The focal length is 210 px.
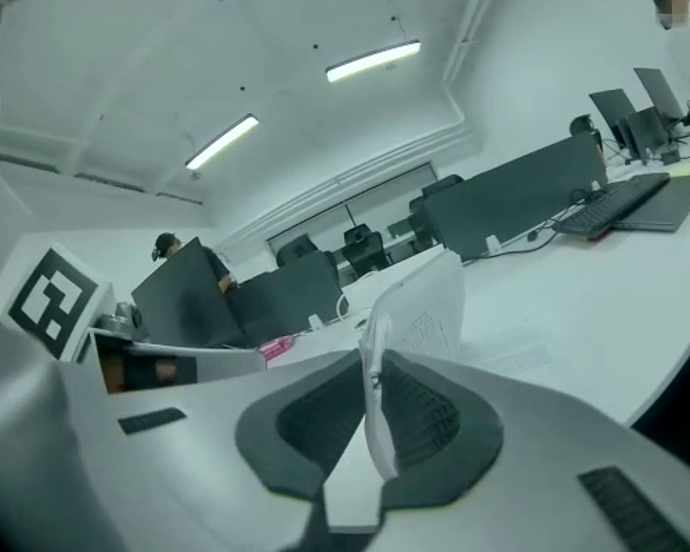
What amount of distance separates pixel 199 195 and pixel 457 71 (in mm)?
5109

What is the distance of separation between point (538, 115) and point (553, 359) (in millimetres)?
2897

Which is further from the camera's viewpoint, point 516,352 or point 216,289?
point 216,289

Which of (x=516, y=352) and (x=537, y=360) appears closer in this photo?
(x=537, y=360)

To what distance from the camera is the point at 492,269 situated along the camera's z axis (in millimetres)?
475

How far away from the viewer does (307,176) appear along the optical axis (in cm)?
316.2

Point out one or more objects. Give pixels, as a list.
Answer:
- white sheet [407,320]

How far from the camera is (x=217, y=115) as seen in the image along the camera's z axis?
223.8 cm

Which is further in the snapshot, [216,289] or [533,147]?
[533,147]

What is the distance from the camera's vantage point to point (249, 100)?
219.5cm

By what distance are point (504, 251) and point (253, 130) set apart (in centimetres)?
379.1

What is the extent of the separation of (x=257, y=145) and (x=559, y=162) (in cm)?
400.7

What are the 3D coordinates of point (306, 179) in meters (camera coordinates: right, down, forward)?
(-0.664, -1.556, 3.178)

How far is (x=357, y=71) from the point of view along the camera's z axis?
171.6 cm

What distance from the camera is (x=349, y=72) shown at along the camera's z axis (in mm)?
1714

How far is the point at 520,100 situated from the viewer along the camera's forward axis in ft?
4.623

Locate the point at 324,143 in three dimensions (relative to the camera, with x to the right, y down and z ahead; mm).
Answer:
(-385, -2106, 2954)

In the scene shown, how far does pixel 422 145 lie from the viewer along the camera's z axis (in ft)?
9.119
